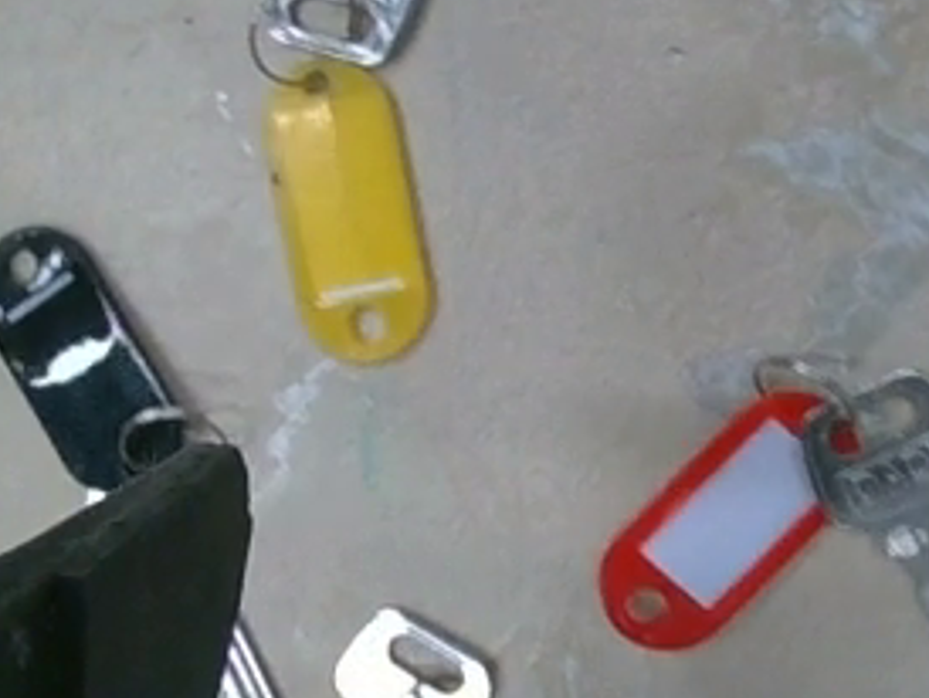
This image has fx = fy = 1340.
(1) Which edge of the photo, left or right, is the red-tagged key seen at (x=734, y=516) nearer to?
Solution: right
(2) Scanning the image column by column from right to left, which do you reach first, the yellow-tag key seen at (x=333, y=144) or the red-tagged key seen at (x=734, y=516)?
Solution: the red-tagged key
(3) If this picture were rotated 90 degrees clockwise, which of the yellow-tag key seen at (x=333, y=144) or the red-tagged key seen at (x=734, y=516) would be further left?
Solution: the red-tagged key
